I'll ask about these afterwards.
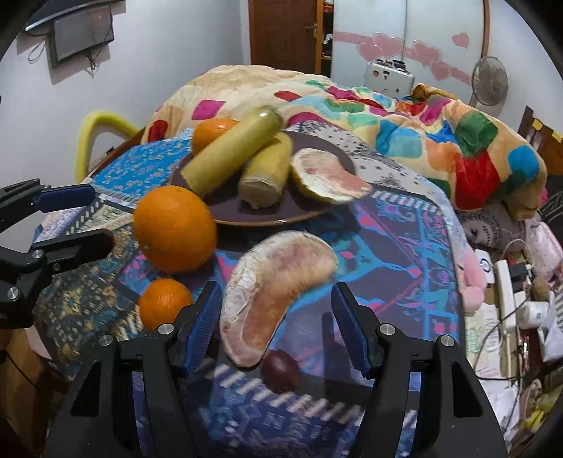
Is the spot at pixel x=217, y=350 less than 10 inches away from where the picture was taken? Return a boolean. true
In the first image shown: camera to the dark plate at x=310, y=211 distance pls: The depth is 6.4 inches.
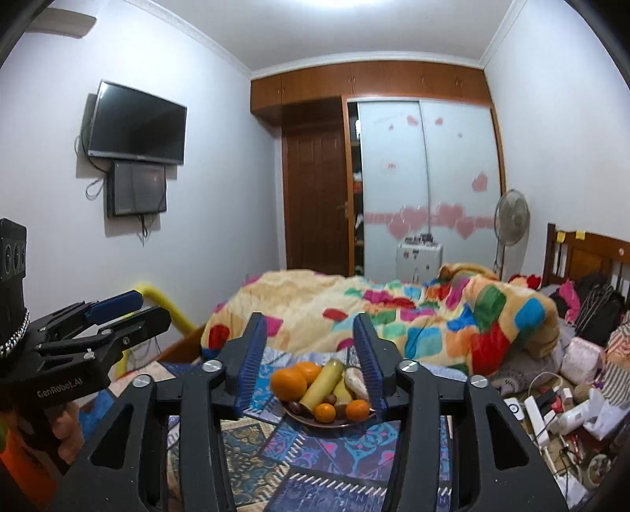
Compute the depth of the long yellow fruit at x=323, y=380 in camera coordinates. Depth: 15.0 inches.
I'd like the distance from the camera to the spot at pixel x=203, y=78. 57.2 inches from the camera.
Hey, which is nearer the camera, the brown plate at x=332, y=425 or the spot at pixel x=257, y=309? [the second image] That would be the brown plate at x=332, y=425.
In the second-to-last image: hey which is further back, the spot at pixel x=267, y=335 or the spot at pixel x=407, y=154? The spot at pixel x=407, y=154.
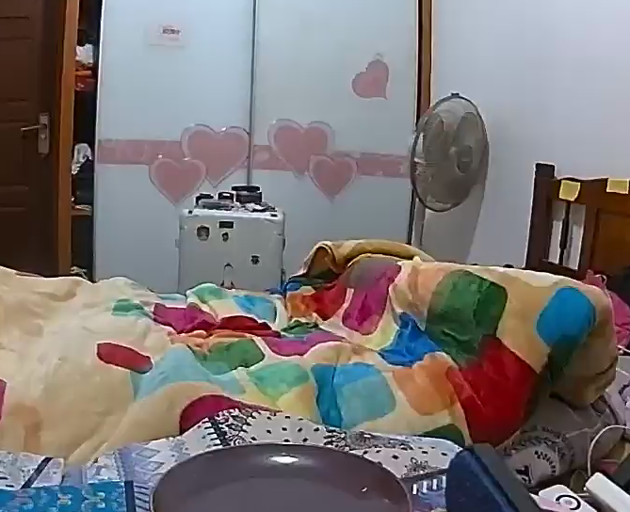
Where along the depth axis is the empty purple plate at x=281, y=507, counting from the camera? It's about 16.4 inches away.
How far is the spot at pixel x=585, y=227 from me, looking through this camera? It's 65.2 inches away.
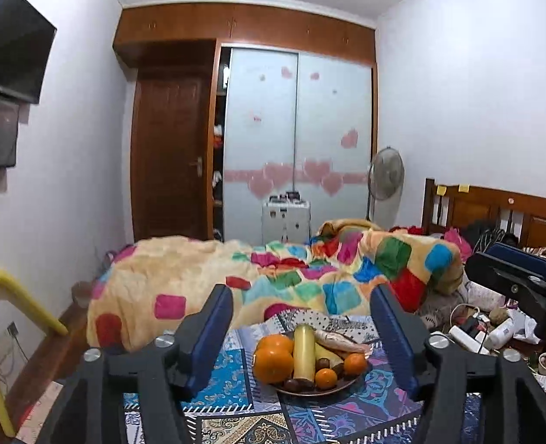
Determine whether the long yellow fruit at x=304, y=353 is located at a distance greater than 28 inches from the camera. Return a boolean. false
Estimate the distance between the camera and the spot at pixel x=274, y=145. 87.2 inches.
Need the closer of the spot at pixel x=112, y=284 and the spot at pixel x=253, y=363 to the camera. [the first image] It's the spot at pixel x=253, y=363.
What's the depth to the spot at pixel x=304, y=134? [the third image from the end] The spot at pixel x=304, y=134 sits about 107.8 inches away.
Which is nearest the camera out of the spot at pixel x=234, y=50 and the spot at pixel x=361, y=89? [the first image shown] I'd say the spot at pixel x=361, y=89.
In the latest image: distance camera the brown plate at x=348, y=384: Close to 13.0 inches.
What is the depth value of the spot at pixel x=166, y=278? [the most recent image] 30.5 inches.
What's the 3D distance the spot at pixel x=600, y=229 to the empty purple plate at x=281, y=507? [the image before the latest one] I'd say 59.7 inches.
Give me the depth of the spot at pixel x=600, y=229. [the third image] Roughly 63.3 inches.
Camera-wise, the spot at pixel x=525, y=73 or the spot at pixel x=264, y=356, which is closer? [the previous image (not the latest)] Pretty sure it's the spot at pixel x=264, y=356.
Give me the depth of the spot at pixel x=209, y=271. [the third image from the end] It's 72.1 inches away.
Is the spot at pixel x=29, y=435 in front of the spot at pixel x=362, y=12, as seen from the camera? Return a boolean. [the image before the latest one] true
